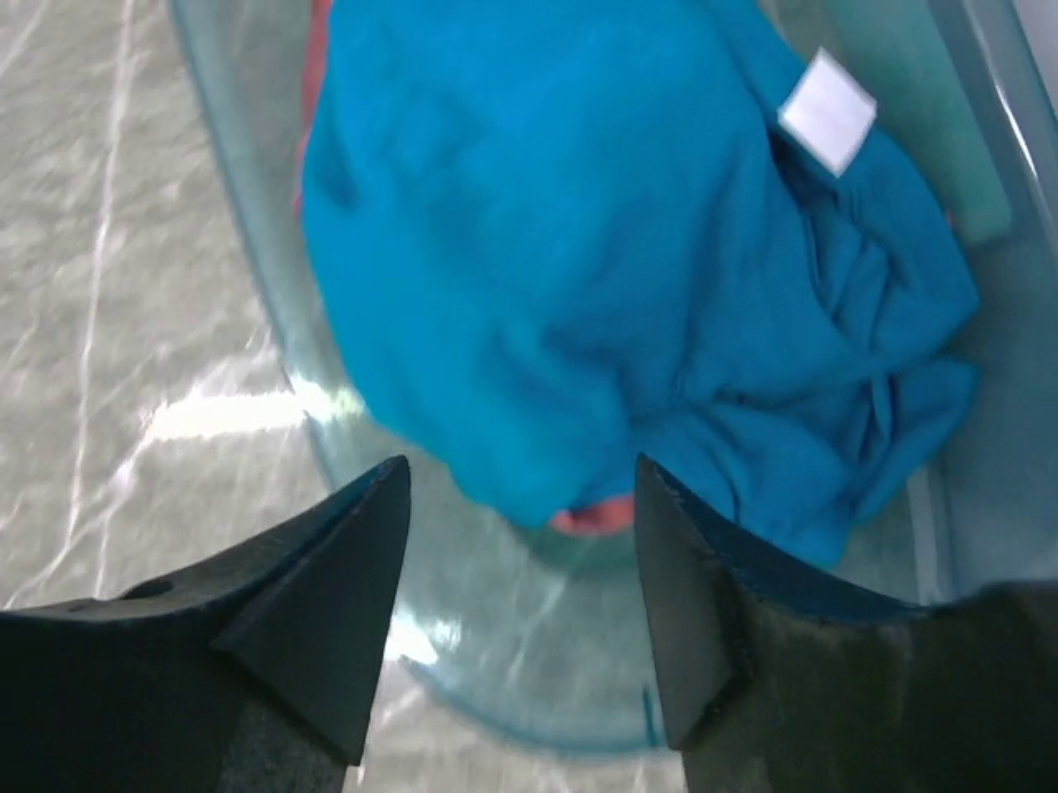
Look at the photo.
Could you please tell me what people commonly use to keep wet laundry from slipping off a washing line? Clothes pegs
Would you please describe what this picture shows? A gripper with two dark fingers is held over a translucent container of crumpled fabric, mostly blue with a bit of reddish-pink showing, on a grey marbled surface.
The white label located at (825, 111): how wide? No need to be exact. roughly 3 cm
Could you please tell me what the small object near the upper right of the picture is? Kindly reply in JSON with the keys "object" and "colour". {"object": "label-like square", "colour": "white"}
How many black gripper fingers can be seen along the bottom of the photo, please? Two gripper fingers
